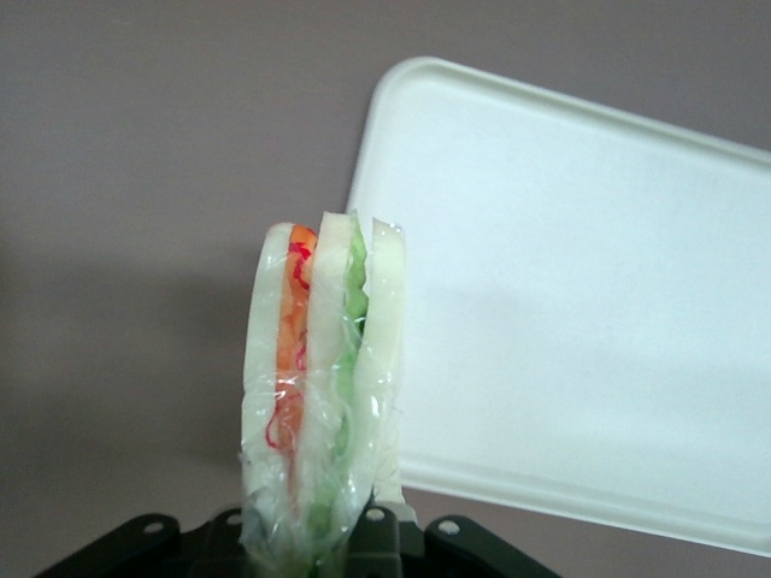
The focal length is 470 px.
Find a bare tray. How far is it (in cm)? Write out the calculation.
Location: (578, 302)
Endpoints: (533, 510), (612, 109)
Apparent size = √((612 − 533)² + (510 − 109)²) = 409 px
Actual size ≈ 27.8 cm
Depth = focal length × actual size ÷ apparent size = 470 × 27.8 ÷ 409 = 31.9 cm
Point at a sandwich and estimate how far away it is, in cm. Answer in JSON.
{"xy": [321, 385], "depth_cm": 11.9}
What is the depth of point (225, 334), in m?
0.303
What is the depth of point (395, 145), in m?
0.300
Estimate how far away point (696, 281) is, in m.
0.323
